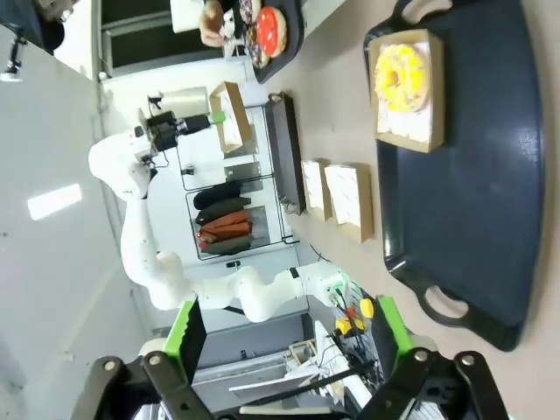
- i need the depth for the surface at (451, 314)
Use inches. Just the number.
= 14.6
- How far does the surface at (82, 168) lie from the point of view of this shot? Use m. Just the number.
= 3.072
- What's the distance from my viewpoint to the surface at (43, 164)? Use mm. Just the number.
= 2189
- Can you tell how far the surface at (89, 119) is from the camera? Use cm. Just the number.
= 334.6
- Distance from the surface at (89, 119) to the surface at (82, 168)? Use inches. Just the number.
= 29.4
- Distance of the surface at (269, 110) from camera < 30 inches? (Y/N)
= N
